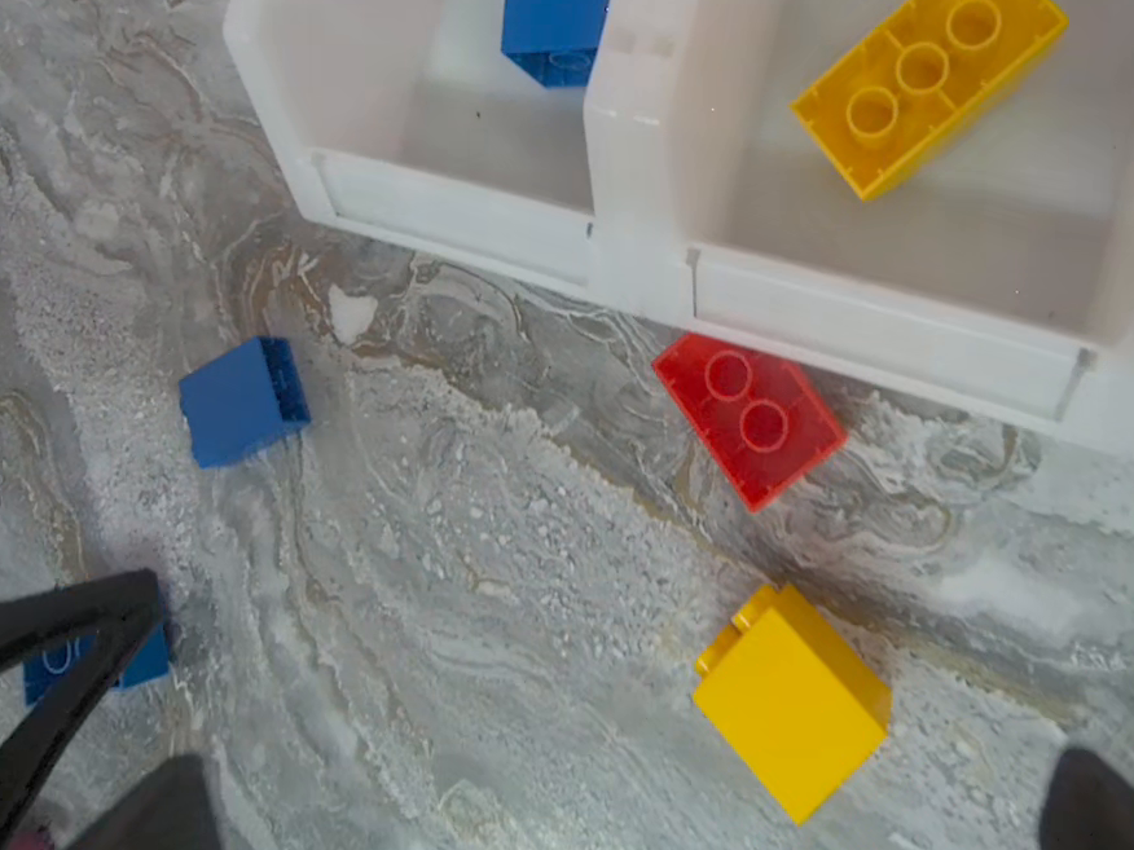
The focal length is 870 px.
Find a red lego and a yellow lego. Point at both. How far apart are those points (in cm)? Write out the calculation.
Red lego: pixel (764, 425), depth: about 24.0 cm
Yellow lego: pixel (954, 47), depth: about 22.7 cm
Offset across the image: about 10.5 cm
Depth offset = 24.0 - 22.7 = 1.3 cm
Total distance = sqrt(offset across the image^2 + depth offset^2) = sqrt(10.5^2 + 1.3^2) = 10.6 cm
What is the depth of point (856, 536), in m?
0.247
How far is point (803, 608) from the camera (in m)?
0.241
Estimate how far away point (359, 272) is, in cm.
31.1
